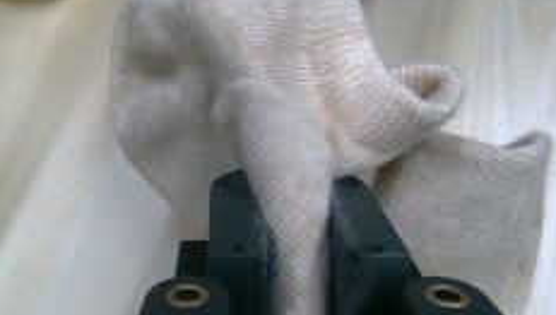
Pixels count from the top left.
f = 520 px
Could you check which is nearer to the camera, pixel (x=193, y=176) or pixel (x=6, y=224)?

Pixel (x=193, y=176).

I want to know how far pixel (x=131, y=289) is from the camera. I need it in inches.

Roughly 5 inches from the viewpoint.

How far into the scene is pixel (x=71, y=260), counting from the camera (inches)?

Close to 6 inches.

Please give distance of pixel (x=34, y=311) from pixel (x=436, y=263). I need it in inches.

Straight line: 4 inches.

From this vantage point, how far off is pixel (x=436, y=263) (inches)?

Pixel (x=436, y=263) sits about 4 inches away.

